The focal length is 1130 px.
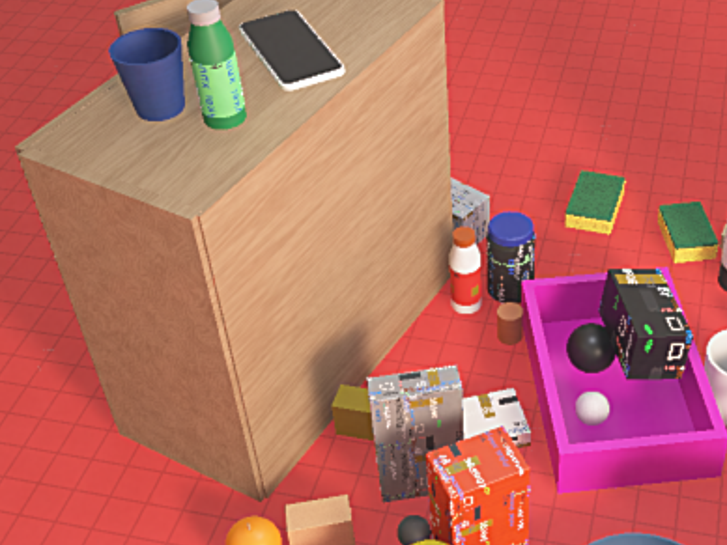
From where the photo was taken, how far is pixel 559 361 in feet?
4.907

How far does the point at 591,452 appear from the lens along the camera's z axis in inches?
50.83

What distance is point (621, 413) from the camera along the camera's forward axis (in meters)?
1.419

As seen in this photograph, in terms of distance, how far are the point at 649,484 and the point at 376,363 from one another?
39.7 cm

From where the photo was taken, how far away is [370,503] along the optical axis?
4.452 ft

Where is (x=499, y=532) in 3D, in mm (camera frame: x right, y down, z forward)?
(149, 286, 1223)

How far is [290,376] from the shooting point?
4.359ft

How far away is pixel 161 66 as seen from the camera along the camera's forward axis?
115.5 cm

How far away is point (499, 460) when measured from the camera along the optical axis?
3.867 ft

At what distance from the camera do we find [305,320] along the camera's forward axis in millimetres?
1316

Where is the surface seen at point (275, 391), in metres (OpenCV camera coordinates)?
(-0.101, 0.137, 1.310)

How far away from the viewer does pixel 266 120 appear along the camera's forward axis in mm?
1192

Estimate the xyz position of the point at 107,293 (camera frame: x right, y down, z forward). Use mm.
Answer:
(-278, 24, 1259)
